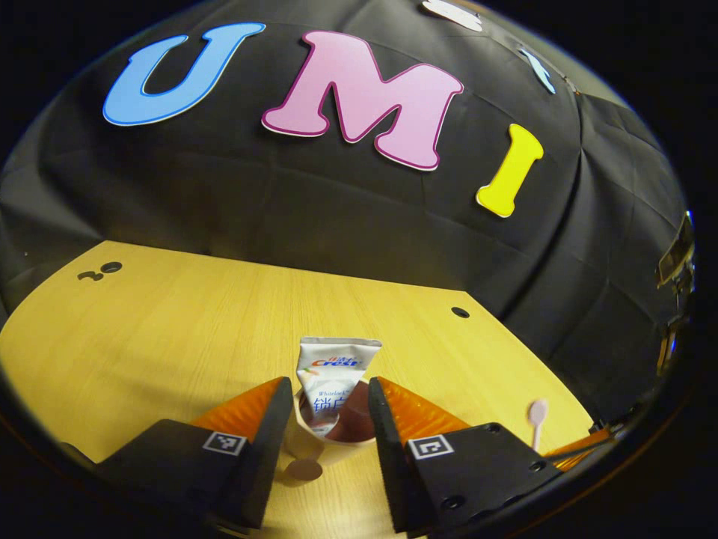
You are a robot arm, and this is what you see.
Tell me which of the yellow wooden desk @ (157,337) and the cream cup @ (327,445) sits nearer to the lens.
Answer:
Going with the cream cup.
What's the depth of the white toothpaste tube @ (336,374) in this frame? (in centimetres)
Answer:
Around 13.4 centimetres.
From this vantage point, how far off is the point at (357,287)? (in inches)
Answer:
20.7 inches.
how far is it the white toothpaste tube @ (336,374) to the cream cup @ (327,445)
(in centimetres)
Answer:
The distance is about 6.0 centimetres.
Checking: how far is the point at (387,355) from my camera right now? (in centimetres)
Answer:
34.2 centimetres, roughly.
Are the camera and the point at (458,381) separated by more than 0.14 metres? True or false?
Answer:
True.
